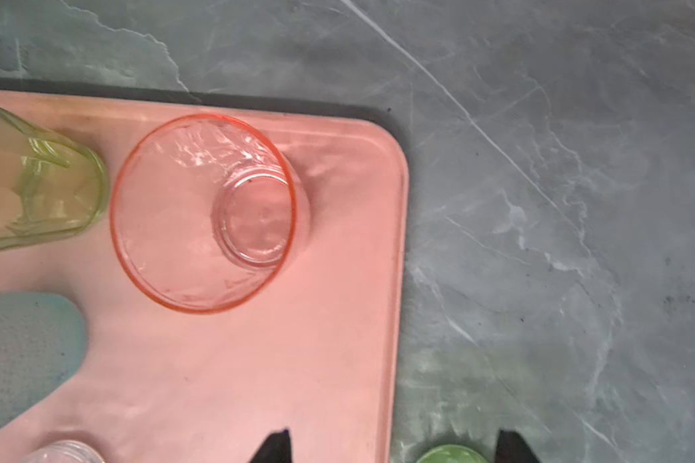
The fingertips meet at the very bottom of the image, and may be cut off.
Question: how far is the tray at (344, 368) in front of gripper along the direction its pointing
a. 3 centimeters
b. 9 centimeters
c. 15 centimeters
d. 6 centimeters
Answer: c.

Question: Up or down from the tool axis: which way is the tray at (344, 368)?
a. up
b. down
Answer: b.

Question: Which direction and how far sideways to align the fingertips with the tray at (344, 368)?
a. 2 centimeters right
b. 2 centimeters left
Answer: b.

